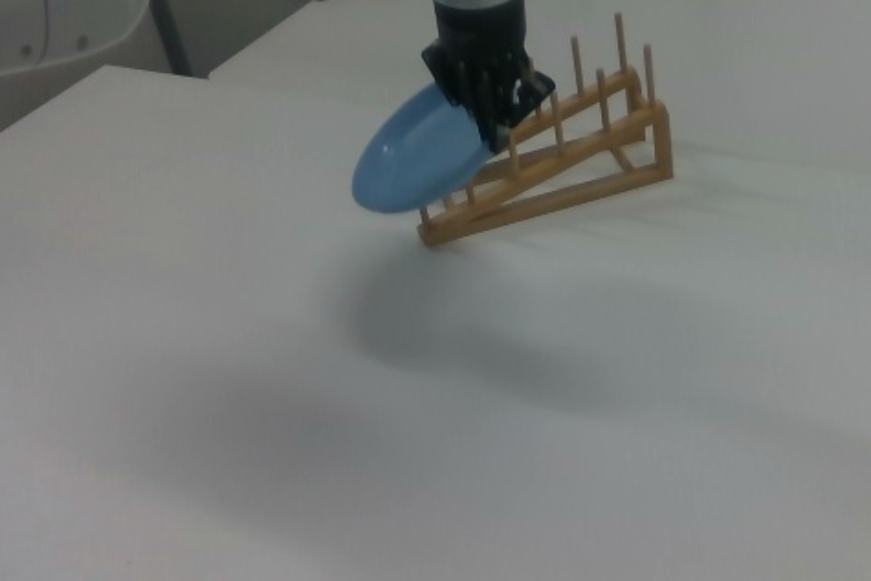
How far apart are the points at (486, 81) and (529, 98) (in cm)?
3.9
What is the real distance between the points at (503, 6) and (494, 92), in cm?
9.2
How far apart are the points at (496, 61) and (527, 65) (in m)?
0.027
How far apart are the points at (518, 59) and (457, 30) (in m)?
0.062
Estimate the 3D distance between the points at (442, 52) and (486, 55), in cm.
8.2
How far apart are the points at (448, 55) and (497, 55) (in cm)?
7.0
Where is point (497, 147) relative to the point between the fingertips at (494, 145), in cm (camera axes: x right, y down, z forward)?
0.4, 0.2, -1.2
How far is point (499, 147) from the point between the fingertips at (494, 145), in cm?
1.5
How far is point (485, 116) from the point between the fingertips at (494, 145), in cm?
3.7
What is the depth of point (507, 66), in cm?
92.8
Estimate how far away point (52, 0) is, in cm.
58.0
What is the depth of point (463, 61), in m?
0.947
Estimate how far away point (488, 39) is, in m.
0.896
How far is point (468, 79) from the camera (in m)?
0.959
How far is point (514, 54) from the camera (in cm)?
92.0
